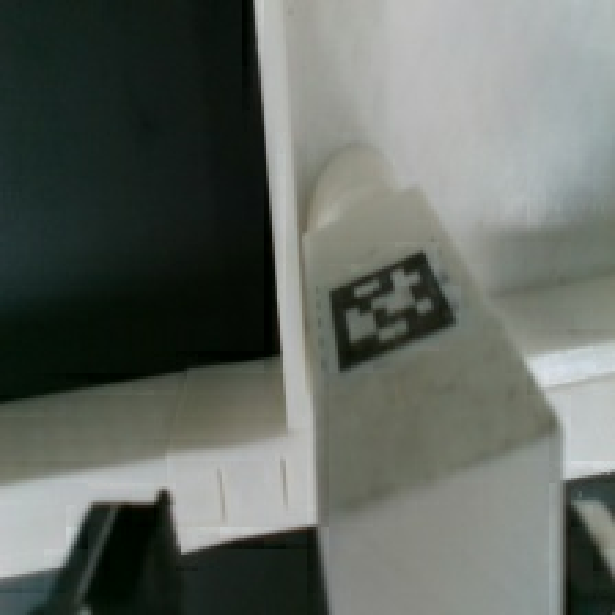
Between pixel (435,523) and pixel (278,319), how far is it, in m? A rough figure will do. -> about 0.10 metres
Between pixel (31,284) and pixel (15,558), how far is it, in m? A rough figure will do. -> about 0.05 metres
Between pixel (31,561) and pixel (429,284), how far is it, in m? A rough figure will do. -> about 0.13 metres
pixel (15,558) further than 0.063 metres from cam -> yes
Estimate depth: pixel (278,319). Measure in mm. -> about 156 millimetres
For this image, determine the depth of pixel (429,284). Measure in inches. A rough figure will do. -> about 4 inches
